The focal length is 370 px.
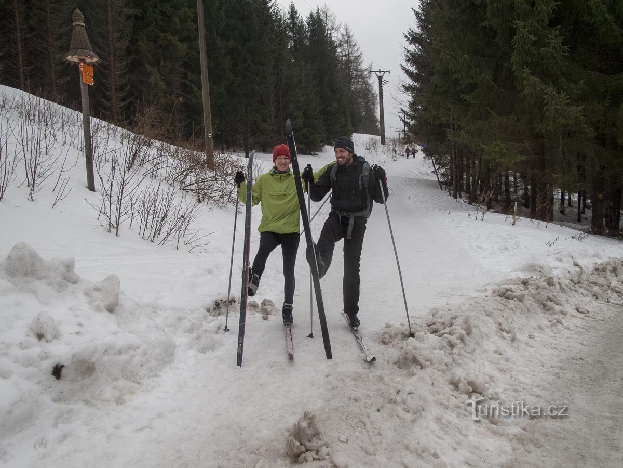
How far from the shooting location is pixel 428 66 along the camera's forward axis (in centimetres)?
1753

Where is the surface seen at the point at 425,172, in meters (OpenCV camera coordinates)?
(9.17, -4.89, 29.41)

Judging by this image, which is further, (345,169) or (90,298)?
(345,169)

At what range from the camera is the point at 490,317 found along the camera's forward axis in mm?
4238

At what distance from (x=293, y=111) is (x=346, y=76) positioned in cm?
2203

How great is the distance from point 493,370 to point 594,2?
937cm

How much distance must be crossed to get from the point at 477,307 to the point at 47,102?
1176 cm

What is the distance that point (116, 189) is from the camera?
694cm

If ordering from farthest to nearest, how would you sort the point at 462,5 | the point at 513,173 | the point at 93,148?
the point at 513,173 → the point at 462,5 → the point at 93,148

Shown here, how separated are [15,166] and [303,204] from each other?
483 cm

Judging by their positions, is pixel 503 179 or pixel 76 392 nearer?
pixel 76 392

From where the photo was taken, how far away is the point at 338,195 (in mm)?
4367

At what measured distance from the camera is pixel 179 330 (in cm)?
379

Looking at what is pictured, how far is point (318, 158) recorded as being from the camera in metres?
32.1

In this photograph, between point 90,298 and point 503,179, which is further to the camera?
point 503,179

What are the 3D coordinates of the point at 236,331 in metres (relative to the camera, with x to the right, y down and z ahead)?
(-0.85, 1.11, 4.19)

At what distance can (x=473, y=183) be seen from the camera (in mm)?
16188

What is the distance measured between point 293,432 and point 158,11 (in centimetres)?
2506

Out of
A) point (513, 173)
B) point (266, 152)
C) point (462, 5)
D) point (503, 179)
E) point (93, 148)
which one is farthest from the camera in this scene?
point (266, 152)

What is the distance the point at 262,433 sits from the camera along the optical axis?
2.55 meters

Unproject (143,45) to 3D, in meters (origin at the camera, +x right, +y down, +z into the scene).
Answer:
(-9.47, -10.58, 20.64)

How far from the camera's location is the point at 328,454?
7.67 ft

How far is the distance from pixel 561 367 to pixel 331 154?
33781 mm
